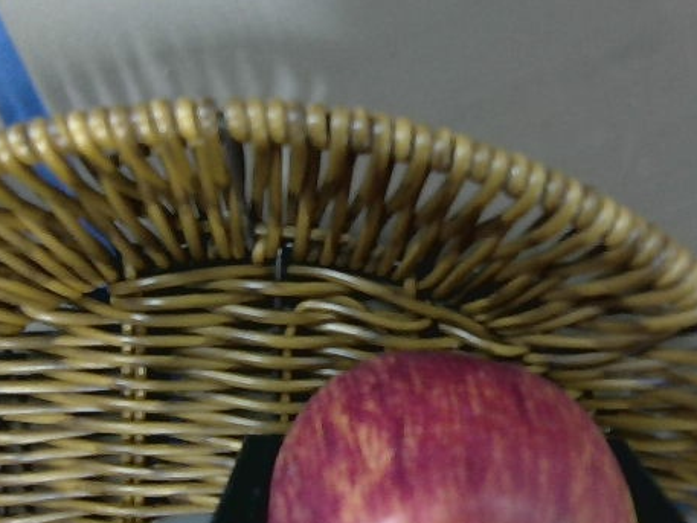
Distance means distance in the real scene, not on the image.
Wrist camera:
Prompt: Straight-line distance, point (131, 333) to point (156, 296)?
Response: about 0.4 in

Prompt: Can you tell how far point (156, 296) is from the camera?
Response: about 5.9 in

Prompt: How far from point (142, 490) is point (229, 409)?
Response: about 1.1 in

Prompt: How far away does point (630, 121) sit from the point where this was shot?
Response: about 5.8 in

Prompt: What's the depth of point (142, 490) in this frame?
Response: about 6.4 in

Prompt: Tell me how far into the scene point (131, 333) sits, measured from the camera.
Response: about 6.0 in

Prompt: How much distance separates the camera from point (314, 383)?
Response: about 6.1 in

